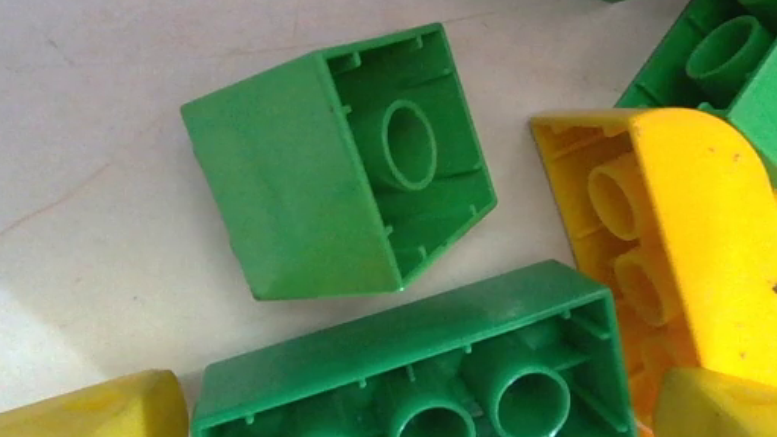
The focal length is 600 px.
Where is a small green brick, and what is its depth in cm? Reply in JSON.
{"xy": [333, 163], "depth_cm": 7.3}
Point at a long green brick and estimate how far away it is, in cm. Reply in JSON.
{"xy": [417, 401], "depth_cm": 8.3}
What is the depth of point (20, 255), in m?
0.094
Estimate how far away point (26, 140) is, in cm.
9.2
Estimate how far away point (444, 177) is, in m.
0.096
